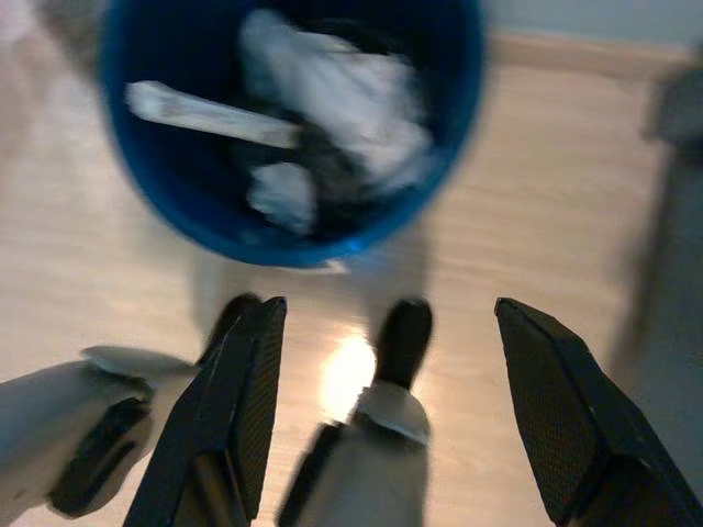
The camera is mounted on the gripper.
Query: Estimate the camera's range to point (666, 457).
Result: about 2.5 inches
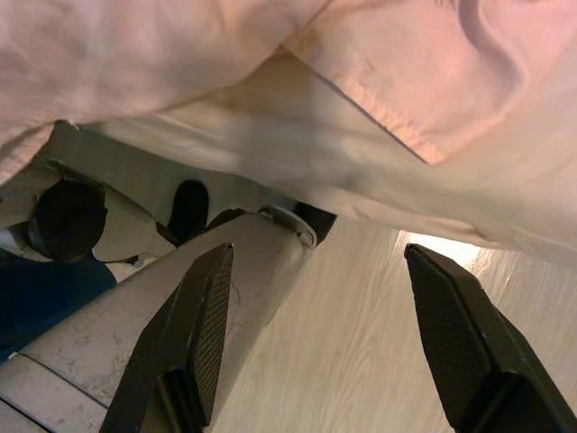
Query: Estimate the camera's range to point (507, 225).
Result: about 7.4 inches
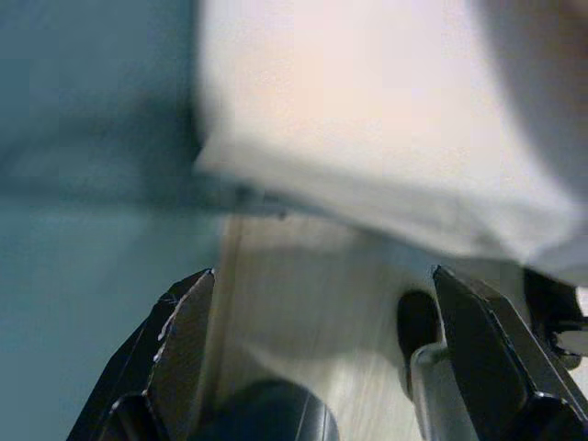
Query: Estimate the camera's range to point (370, 340).
Result: about 26.0 inches
